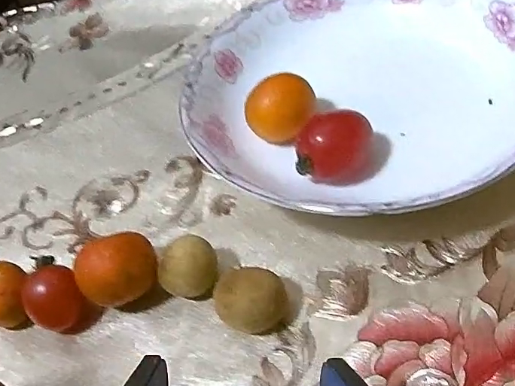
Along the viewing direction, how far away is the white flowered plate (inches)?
I'd estimate 9.9 inches.
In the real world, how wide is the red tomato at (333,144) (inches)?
About 1.2 inches.
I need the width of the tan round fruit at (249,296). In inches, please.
I'd estimate 1.1 inches.
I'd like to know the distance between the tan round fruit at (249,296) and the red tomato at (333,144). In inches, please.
2.7 inches or so.
